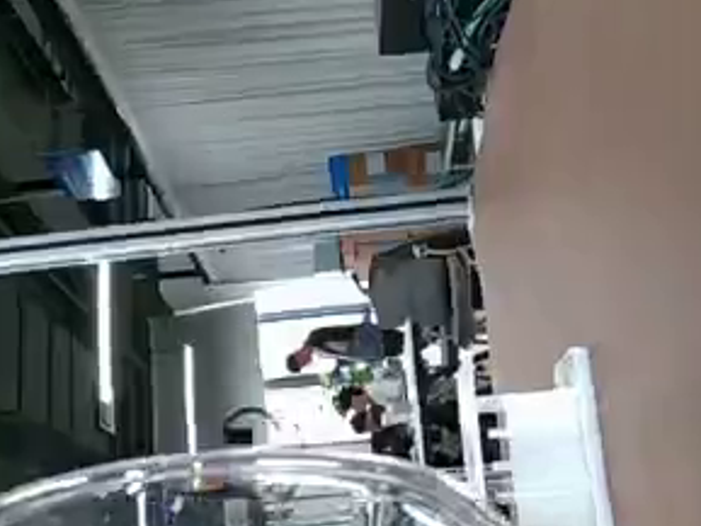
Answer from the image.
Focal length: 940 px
Let me know whether point <163, 238> is farther from the camera than 190 centimetres. Answer yes or no.
=> no
Let me know whether point <382, 214> is farther from the camera than 74 centimetres. Answer yes or no.
=> yes
Let me know whether point <610, 379> is farther from the camera than 90 centimetres. Answer yes or no.
=> no
Let me know whether point <559, 345> is farther from the camera than 100 centimetres. Answer yes or no.
=> no
Let me know whether point <522, 90> is farther from the camera than 60 centimetres. Answer yes or no.
=> yes
